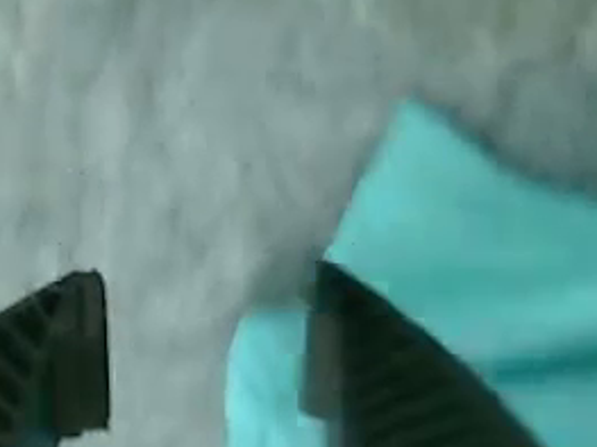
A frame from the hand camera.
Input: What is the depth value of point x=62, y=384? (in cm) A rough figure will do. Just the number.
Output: 12
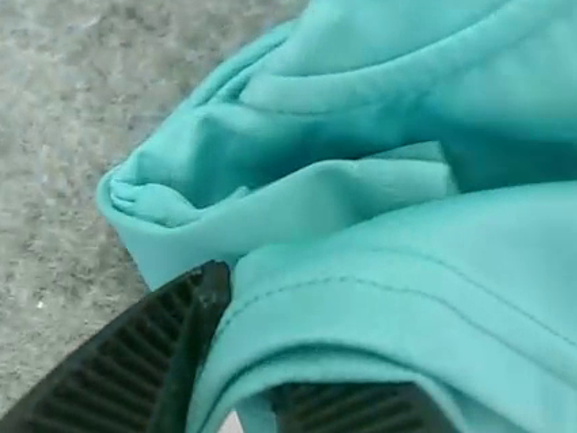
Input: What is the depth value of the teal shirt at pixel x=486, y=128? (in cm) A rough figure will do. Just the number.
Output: 12
